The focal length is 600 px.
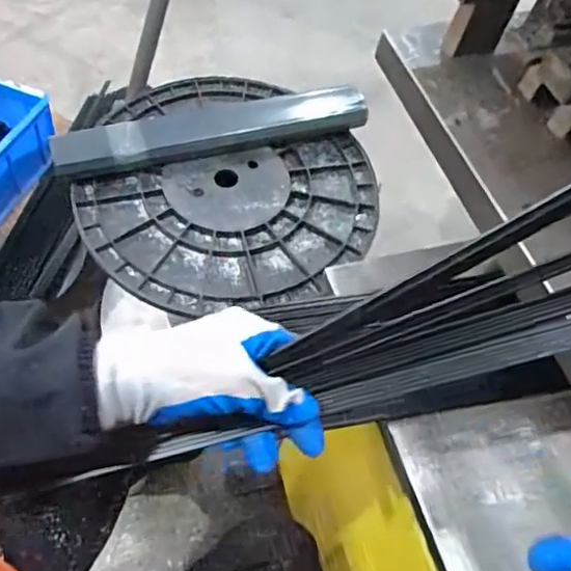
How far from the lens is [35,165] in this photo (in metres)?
1.25

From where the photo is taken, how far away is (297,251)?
0.91m

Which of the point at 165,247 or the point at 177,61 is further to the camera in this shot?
the point at 177,61

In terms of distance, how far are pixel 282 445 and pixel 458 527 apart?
2.099 ft

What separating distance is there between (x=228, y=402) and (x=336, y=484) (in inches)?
32.10

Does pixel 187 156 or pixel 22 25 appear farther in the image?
pixel 22 25

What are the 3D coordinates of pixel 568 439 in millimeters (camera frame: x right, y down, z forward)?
(238, 129, 576)

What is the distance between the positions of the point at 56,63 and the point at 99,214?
3.310ft

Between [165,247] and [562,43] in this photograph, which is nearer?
[562,43]

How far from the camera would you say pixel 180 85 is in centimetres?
104.0

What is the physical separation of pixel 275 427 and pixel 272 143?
67.0 centimetres

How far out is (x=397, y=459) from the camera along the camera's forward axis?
0.55m

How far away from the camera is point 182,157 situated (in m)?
0.94

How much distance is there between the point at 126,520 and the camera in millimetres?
1103

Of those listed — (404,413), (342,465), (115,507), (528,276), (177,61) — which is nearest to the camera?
(528,276)

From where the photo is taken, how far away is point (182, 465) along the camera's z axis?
3.706ft

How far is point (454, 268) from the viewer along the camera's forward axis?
362 mm

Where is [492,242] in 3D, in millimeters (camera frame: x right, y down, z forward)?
(114, -26, 359)

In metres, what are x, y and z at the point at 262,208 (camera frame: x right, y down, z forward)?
(-0.040, -0.123, 0.934)

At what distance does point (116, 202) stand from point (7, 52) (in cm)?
107.2

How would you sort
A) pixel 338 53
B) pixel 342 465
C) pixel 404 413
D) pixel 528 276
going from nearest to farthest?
pixel 528 276 < pixel 404 413 < pixel 342 465 < pixel 338 53

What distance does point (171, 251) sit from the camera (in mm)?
872

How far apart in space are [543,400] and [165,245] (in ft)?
1.73
